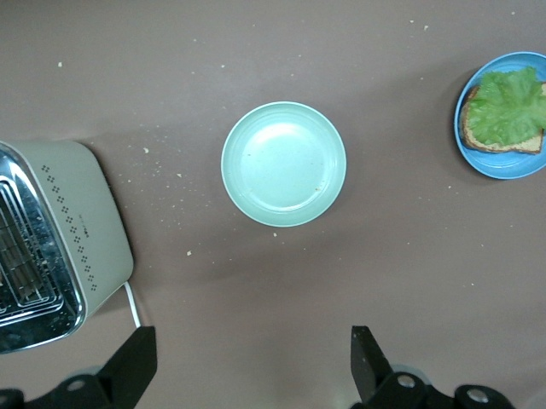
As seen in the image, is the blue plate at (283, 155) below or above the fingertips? Above
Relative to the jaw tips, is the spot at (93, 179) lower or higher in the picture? Higher
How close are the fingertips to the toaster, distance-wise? 32.0cm
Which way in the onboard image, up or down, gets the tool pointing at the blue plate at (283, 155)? Up
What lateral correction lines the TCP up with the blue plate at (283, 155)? Right: 2.3cm
